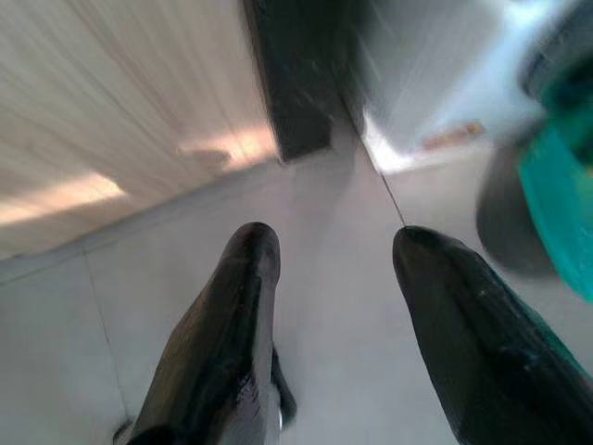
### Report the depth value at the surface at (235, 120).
52.3 cm

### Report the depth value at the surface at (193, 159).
58.0 cm

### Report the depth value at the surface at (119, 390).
64.9 cm

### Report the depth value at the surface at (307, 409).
62.7 cm

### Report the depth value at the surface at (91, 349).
66.6 cm

